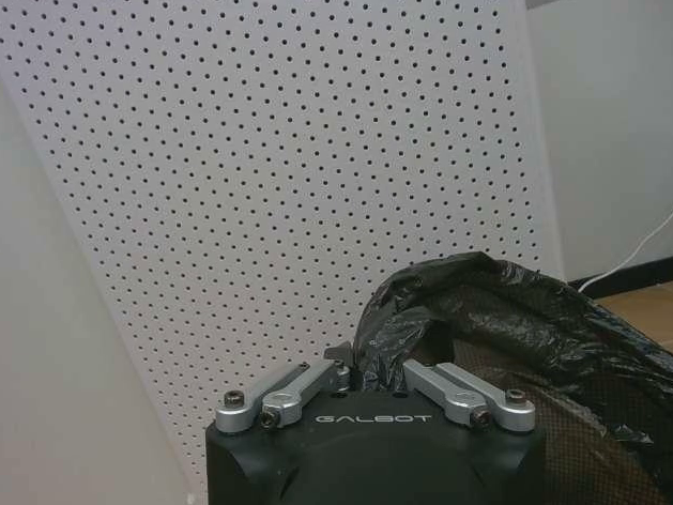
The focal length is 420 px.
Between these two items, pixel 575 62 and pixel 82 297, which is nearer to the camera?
pixel 82 297

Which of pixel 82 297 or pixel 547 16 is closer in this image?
pixel 82 297

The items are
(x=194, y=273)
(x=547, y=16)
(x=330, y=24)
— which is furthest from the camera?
(x=547, y=16)

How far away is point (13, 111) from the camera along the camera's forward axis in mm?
447

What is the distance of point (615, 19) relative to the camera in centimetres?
87.3

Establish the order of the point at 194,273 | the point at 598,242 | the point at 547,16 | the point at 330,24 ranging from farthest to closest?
1. the point at 598,242
2. the point at 547,16
3. the point at 194,273
4. the point at 330,24

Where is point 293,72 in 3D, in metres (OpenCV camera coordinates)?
(-0.044, -0.183, 0.430)

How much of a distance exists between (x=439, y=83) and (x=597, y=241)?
0.772m

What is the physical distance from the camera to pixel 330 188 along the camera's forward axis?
0.456 metres

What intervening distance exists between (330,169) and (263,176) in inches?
2.80

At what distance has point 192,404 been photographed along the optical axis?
529mm

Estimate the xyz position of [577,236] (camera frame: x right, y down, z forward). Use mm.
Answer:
(575, -37, 1002)

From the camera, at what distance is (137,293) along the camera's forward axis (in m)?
0.492

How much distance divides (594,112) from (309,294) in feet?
2.692

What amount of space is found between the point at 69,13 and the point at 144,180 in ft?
0.553

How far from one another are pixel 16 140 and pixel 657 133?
1.167 meters

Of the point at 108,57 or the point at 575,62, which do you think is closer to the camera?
the point at 108,57

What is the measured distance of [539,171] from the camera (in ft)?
1.492

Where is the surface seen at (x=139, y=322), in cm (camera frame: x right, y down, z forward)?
(-23.6, 8.4, 50.2)

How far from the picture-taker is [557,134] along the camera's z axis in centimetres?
93.7

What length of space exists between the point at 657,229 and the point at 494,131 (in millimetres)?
777

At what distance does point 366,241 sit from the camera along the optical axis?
47.3cm

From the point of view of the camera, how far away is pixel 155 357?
516mm
